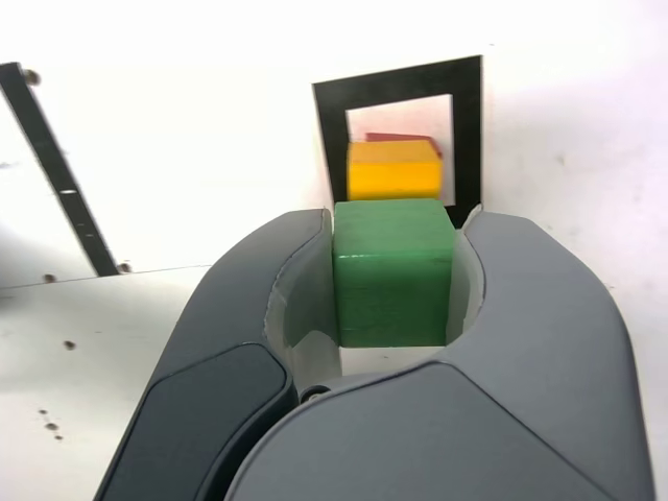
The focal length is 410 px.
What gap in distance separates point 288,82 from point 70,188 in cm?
16.8

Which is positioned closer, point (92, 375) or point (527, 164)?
point (527, 164)

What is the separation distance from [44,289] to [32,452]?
0.724 ft

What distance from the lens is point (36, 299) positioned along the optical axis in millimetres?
324

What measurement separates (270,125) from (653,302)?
301 millimetres

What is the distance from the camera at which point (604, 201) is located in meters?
0.263

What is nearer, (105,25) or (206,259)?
(105,25)

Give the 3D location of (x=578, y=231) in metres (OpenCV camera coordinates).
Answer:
(0.168, -0.013, 0.273)

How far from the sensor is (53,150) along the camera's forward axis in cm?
26.6

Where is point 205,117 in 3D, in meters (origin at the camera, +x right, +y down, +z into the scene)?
(-0.078, -0.083, 0.251)

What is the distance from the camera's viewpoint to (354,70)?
23.4 cm

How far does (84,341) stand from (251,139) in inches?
9.21

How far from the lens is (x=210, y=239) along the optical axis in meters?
0.291

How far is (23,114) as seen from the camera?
25.6 cm

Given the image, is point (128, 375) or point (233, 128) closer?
point (233, 128)

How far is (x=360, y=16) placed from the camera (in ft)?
0.728

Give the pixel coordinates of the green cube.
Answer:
[392,272]

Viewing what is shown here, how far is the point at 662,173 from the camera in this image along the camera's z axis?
25.3 centimetres
